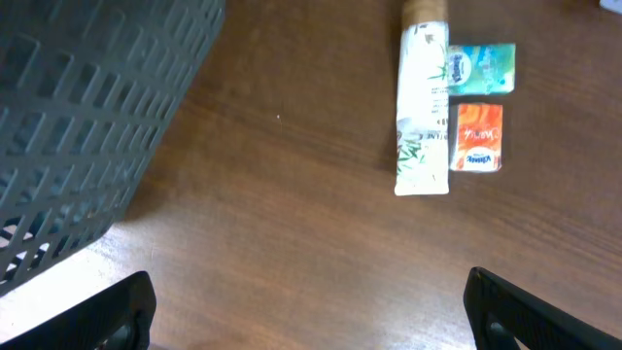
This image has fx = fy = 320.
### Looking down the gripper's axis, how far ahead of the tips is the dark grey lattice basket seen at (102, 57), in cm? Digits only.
14

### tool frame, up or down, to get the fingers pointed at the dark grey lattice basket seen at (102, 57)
up

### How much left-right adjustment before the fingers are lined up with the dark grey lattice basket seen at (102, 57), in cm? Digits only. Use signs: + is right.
-13

